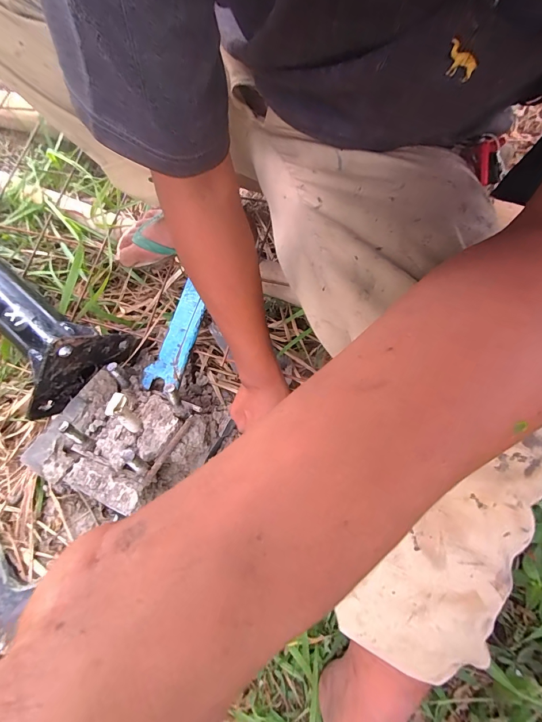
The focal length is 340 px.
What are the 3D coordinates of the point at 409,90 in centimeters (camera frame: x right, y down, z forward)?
(8.7, -17.1, 21.3)

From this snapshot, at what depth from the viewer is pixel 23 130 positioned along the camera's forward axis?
0.863 meters

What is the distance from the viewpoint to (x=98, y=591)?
77 mm

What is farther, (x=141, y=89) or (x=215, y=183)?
(x=215, y=183)

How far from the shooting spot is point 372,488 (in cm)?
9.3

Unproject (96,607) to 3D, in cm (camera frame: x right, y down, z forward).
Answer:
(-3.8, 5.4, 7.3)

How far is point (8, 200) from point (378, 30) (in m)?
0.867

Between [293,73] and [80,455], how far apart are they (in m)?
0.515

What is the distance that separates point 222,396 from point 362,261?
1.329 ft

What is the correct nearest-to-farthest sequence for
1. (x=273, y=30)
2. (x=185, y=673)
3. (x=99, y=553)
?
1. (x=185, y=673)
2. (x=99, y=553)
3. (x=273, y=30)

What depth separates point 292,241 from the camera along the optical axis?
14.56 inches

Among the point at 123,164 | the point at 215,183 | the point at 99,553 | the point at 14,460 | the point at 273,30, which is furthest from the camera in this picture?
the point at 14,460

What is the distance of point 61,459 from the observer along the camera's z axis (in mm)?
477

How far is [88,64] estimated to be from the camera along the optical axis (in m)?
0.229

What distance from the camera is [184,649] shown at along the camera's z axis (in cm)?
6.5

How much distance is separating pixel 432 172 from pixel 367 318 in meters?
0.154

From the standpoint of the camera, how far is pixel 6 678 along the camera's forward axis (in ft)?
0.216

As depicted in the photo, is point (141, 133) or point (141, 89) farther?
point (141, 133)

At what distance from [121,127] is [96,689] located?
1.065 ft

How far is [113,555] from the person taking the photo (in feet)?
0.280

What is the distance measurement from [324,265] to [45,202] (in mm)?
682

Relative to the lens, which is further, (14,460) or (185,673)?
(14,460)

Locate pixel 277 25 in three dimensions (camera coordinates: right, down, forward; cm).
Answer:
(0.4, -19.5, 19.6)
